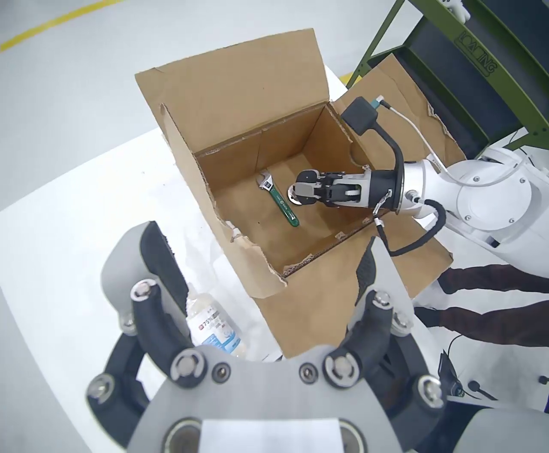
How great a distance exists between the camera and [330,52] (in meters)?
1.535

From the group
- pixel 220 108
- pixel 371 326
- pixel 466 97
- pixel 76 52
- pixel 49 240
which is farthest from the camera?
pixel 76 52

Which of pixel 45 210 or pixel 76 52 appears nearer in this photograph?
pixel 45 210

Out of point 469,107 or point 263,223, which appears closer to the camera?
point 263,223

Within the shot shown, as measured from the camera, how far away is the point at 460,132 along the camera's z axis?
3.086ft

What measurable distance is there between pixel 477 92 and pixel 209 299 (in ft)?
4.808

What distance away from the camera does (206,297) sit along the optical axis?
0.411 meters

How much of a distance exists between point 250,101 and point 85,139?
1.276 metres

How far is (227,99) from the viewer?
0.300m

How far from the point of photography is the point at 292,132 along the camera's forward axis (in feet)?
1.364

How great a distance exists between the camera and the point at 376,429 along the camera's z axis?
0.047m

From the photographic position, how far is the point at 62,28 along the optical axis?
49.08 inches

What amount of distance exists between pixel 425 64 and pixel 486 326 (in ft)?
4.227

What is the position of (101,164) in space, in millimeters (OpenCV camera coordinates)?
(-378, -149, 450)

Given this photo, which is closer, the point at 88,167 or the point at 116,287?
the point at 116,287

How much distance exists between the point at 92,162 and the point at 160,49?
1407mm

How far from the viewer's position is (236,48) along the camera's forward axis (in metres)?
0.276

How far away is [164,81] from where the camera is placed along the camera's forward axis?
265 mm

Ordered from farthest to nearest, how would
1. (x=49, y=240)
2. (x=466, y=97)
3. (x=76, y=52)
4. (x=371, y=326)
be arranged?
(x=76, y=52) → (x=466, y=97) → (x=49, y=240) → (x=371, y=326)

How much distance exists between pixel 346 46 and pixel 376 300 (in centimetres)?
222.1

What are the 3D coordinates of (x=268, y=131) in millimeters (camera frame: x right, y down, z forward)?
(3, -175, 362)

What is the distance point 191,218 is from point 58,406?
17.39 inches

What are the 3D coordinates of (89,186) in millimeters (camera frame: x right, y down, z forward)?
(-395, -96, 436)
